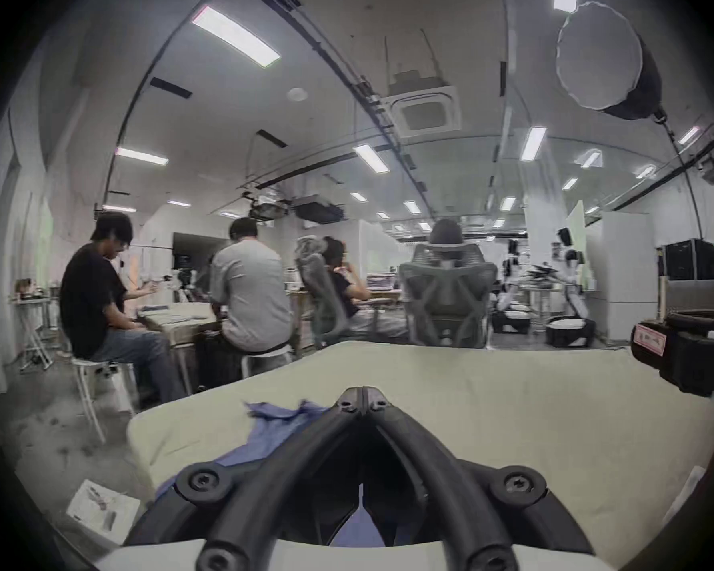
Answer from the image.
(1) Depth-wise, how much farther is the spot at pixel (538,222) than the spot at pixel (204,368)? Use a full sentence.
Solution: Compared with the spot at pixel (204,368), the spot at pixel (538,222) is farther from the lens by 3205 mm.
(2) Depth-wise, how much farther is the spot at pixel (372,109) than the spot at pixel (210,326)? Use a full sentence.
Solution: Compared with the spot at pixel (210,326), the spot at pixel (372,109) is farther from the lens by 1757 mm.
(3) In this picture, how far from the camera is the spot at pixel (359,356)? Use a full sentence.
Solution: By my estimate, the spot at pixel (359,356) is 1003 mm from the camera.
